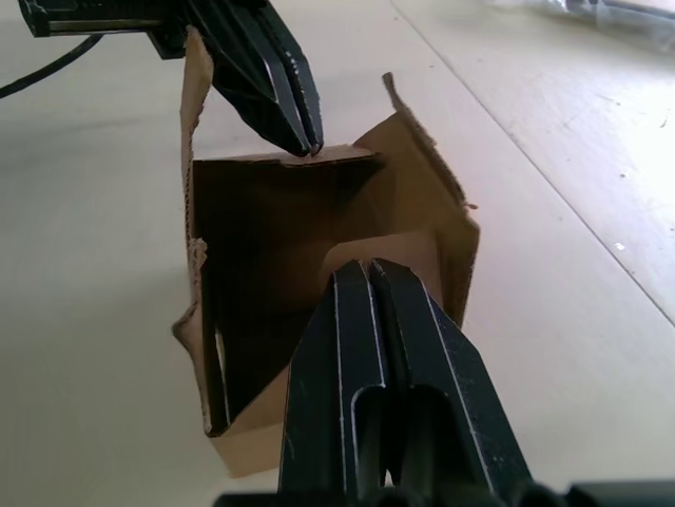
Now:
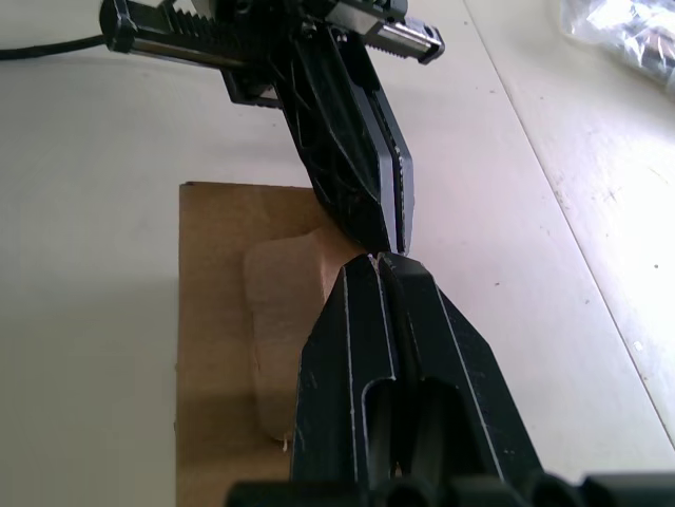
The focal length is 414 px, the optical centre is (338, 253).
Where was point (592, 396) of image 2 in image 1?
[582, 297]
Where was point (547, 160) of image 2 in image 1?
[497, 110]
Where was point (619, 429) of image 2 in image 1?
[615, 319]
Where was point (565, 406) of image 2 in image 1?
[557, 309]
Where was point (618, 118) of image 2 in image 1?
[558, 61]
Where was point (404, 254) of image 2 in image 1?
moved
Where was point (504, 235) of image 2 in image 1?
[468, 180]
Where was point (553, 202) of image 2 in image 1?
[509, 143]
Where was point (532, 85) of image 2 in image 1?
[468, 52]
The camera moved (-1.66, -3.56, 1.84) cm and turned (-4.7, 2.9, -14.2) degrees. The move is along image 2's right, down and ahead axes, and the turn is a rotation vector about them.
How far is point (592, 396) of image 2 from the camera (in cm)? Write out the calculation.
In image 1: (582, 297)
Lens distortion: small
Corrected for the turn = (582, 297) rotated by (4.7, -2.9, 14.2) degrees = (539, 316)
Disparity in y = 316 - 396 = -80 px
Pixels from centre = 316 - 253 = 63 px
Depth = (focal length * move down - pixels from centre * move ahead) / disparity = (414 * (-3.56) - 63 * 1.84) / (-80) = (-1473.84 - 115.92) / (-80) = -1589.76 / (-80) = 19.9 cm
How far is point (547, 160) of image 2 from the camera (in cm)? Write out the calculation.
In image 1: (497, 110)
Lens distortion: small
Corrected for the turn = (497, 110) rotated by (4.7, -2.9, 14.2) degrees = (512, 116)
Disparity in y = 116 - 160 = -44 px
Pixels from centre = 116 - 253 = -137 px
Depth = (focal length * move down - pixels from centre * move ahead) / disparity = (414 * (-3.56) - (-137) * 1.84) / (-44) = (-1473.84 - (-252.08)) / (-44) = -1221.76 / (-44) = 27.8 cm
